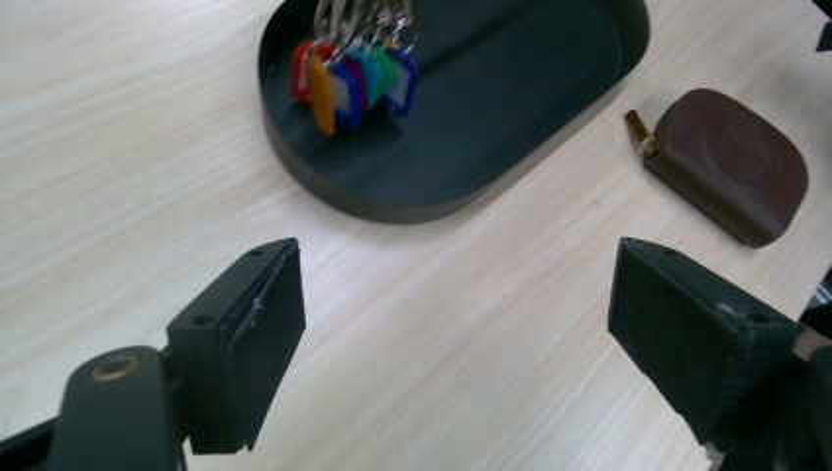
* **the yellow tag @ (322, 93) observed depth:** 0.216 metres.
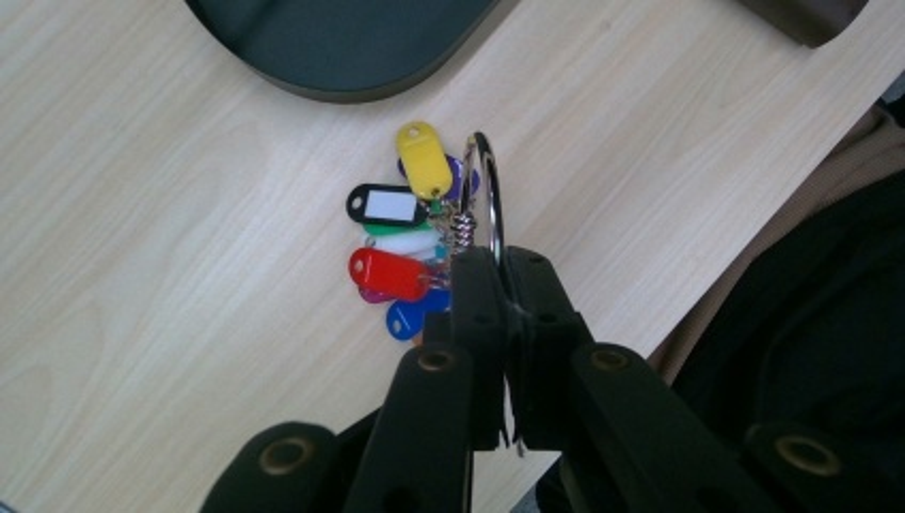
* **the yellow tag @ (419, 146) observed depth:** 0.235 metres.
